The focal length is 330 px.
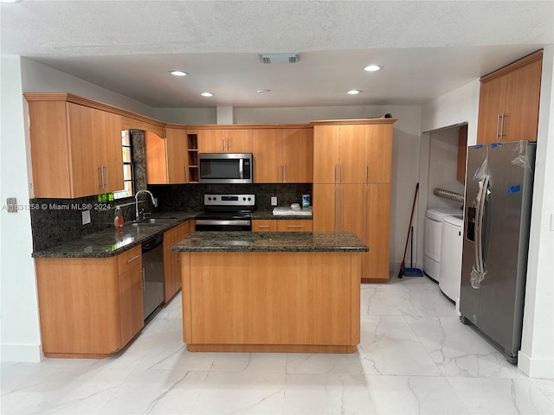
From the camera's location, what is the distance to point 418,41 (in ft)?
6.70

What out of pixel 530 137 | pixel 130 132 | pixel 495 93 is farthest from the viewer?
pixel 130 132

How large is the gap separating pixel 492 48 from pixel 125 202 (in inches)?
156

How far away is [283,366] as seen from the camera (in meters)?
2.62

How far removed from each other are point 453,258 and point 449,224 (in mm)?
409

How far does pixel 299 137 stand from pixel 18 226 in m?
3.37

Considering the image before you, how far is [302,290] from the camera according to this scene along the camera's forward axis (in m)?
2.73

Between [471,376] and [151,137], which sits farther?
[151,137]

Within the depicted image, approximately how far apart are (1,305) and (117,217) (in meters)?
1.26

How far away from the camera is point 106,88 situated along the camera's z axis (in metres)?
3.69

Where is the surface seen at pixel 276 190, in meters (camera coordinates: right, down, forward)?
(-0.01, -0.26, 5.11)

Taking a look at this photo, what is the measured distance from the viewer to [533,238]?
8.13 ft

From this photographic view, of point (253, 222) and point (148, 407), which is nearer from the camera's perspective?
point (148, 407)

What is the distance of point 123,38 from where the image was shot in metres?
2.01

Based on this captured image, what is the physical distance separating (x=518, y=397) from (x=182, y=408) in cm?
225

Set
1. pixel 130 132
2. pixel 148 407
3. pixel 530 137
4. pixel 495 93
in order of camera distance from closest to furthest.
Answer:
1. pixel 148 407
2. pixel 530 137
3. pixel 495 93
4. pixel 130 132

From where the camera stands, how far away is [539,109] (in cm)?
245

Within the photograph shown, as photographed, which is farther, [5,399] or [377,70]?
[377,70]

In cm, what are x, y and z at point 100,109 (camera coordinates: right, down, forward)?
(-159, -88, 300)

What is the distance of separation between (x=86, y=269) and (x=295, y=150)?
307 cm

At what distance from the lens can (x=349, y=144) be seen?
4.35 metres

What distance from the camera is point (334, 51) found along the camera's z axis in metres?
2.55

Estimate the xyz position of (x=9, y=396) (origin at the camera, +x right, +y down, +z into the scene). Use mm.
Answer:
(-1830, 1292, 2277)
